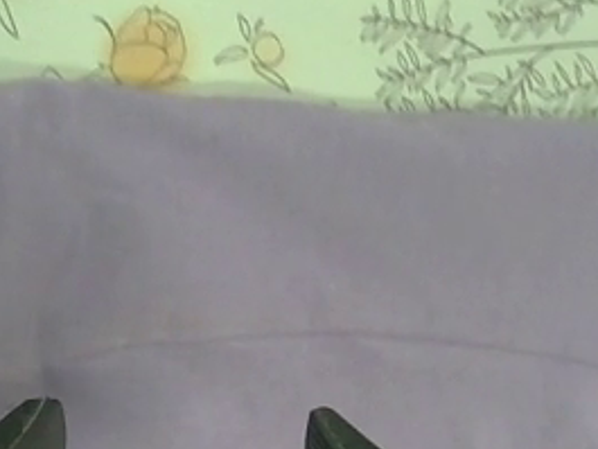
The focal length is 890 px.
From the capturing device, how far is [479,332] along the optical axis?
23.9 cm

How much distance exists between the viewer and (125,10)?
0.654ft

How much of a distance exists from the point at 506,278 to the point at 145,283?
0.099 m

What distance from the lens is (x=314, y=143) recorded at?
0.214 m

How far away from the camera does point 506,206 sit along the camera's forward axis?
23.9cm

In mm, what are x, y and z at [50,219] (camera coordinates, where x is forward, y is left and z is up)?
(188, 54, 1)

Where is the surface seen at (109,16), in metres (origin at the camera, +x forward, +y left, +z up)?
(0.198, 0.042, 0.046)

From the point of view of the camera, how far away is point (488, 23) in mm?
242

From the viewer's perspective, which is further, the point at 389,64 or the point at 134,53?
the point at 389,64

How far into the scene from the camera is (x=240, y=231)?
20.7 centimetres

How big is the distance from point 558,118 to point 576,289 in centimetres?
4.7

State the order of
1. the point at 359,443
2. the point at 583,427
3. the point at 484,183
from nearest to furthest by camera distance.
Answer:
1. the point at 359,443
2. the point at 484,183
3. the point at 583,427

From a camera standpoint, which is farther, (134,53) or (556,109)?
(556,109)

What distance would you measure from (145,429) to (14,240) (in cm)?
5.4

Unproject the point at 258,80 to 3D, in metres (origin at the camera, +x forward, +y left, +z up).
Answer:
(0.214, 0.010, 0.034)

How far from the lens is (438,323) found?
23.3 cm

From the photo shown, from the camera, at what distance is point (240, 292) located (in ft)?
0.682

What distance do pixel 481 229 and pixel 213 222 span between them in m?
0.074

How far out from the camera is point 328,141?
0.708 ft

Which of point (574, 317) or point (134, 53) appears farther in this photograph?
point (574, 317)

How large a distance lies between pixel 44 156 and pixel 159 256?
33 millimetres

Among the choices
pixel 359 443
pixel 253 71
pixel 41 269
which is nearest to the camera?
pixel 359 443
